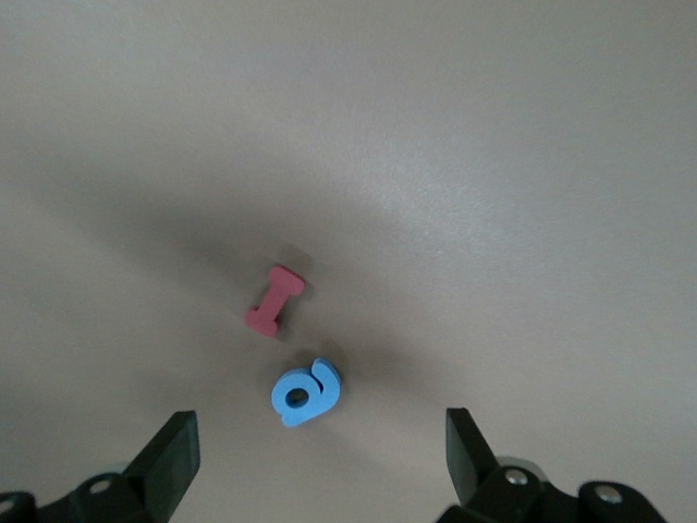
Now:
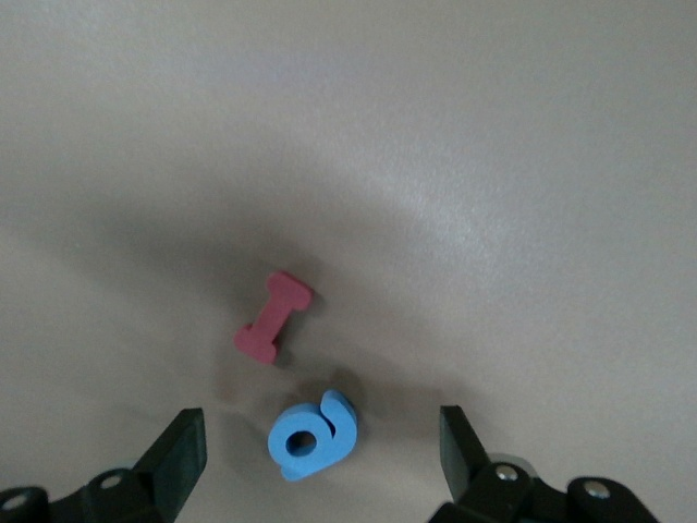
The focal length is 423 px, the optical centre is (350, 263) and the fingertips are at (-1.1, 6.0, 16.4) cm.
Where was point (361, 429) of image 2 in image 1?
[343, 387]
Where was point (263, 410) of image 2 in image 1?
[267, 371]
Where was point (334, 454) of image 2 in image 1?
[323, 406]
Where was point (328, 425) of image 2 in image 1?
[317, 384]
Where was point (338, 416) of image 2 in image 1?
[325, 377]
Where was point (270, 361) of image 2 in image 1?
[272, 334]
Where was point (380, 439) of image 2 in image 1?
[359, 394]
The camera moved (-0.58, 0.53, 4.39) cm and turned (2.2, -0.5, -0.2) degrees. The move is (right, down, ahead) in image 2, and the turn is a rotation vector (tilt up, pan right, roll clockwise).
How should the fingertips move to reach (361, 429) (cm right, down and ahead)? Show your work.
In image 1: (343, 387)
Lens distortion: small
Corrected for the turn = (343, 387) rotated by (-2.2, 0.5, 0.2) degrees = (346, 405)
Parallax in y = 405 - 429 = -24 px
Pixels from centre = 405 - 263 = 142 px
Depth = (focal length * move down - pixels from centre * move ahead) / parallax = (423 * 0.53 - 142 * 4.39) / (-24) = (224.19 - 623.38) / (-24) = -399.19 / (-24) = 16.6 cm
Right of the camera = (x - centre x) * depth / focal length = (361 - 350) * 16.6 / 423 = 0.4 cm
Down from the camera = (y - centre y) * depth / focal length = (429 - 263) * 16.6 / 423 = 6.5 cm
Offset = (right, down, depth) - fingertips = (0.4, 6.5, 16.6) - (-1.1, 6.0, 16.4) = (1.5, 0.5, 0.2) cm
Between the fingers? yes
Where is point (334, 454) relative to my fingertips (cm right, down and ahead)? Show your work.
In image 1: (323, 406)
Lens distortion: small
Corrected for the turn = (323, 406) rotated by (-2.2, 0.5, 0.2) degrees = (326, 424)
Parallax in y = 424 - 454 = -30 px
Pixels from centre = 424 - 263 = 161 px
Depth = (focal length * move down - pixels from centre * move ahead) / parallax = (423 * 0.53 - 161 * 4.39) / (-30) = (224.19 - 706.79) / (-30) = -482.6 / (-30) = 16.1 cm
Right of the camera = (x - centre x) * depth / focal length = (334 - 350) * 16.1 / 423 = -0.6 cm
Down from the camera = (y - centre y) * depth / focal length = (454 - 263) * 16.1 / 423 = 7.3 cm
Offset = (right, down, depth) - fingertips = (-0.6, 7.3, 16.1) - (-1.1, 6.0, 16.4) = (0.5, 1.3, -0.3) cm
Between the fingers? maybe
